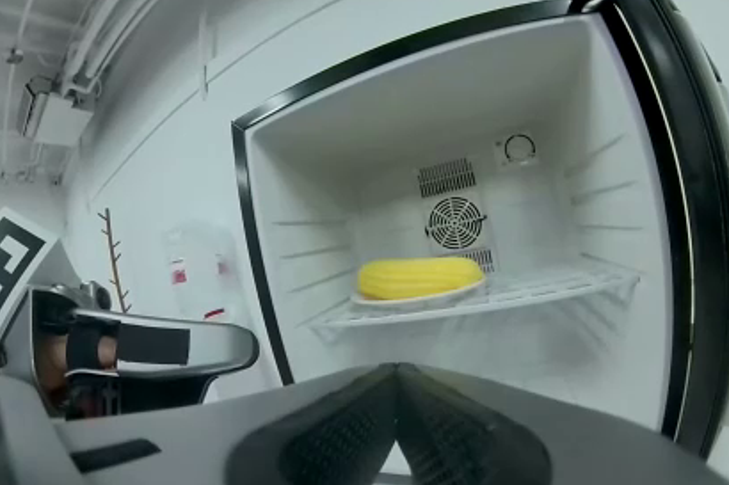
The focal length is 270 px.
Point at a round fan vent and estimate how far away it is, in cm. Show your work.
Location: (456, 221)
Endpoints: (432, 211), (478, 234)
Size in pixels = √((478 − 432)² + (234 − 211)²) = 51 px
Real size ≈ 8.1 cm
Distance = focal length × real size ÷ size in pixels = 270 × 8.1 ÷ 51 = 42.9 cm
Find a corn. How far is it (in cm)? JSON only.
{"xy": [404, 278], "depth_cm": 30.7}
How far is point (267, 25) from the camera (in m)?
1.124
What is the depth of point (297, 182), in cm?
34.3
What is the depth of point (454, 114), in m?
0.333
